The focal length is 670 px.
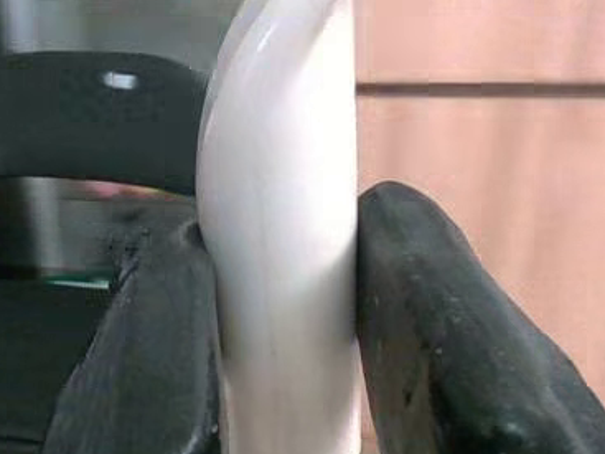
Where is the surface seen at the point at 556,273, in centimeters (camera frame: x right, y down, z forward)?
(35.9, 6.7, 100.4)

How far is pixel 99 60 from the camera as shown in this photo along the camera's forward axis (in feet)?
2.94

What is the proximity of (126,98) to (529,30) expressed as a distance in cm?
53.1

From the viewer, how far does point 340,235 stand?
0.09 meters

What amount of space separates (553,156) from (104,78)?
61.6 centimetres

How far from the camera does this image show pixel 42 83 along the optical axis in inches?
35.19

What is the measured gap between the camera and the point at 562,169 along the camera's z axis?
3.131ft

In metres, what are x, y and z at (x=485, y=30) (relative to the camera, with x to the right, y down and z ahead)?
(0.232, -0.252, 0.900)

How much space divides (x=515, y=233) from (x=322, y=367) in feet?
3.08

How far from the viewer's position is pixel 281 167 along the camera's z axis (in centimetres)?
7.9

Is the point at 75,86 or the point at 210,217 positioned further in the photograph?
the point at 75,86

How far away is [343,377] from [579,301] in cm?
100.5

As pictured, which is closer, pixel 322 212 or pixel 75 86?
pixel 322 212

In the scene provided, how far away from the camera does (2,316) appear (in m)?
0.86

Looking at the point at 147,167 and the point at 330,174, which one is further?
the point at 147,167

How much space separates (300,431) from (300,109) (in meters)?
0.05

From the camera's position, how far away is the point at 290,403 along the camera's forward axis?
96 millimetres

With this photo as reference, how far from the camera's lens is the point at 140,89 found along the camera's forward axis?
88.2 cm

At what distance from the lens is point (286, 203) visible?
81 millimetres

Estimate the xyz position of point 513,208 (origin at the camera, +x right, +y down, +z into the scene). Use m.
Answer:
(0.290, -0.025, 0.974)
